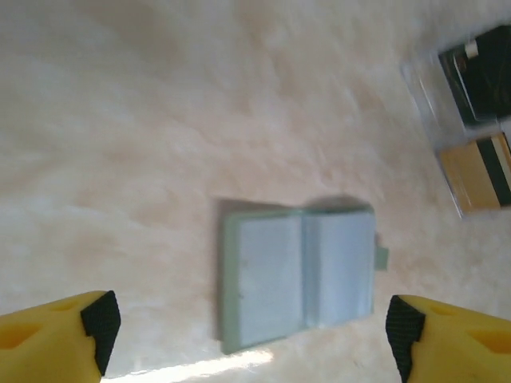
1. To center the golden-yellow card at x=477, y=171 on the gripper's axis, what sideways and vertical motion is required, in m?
0.231 m right / 0.047 m down
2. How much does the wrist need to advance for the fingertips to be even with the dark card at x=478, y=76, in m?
around 0.236 m
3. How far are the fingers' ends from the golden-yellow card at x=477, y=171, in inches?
around 12.9 in
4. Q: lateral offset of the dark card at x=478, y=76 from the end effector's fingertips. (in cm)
20.7 cm right
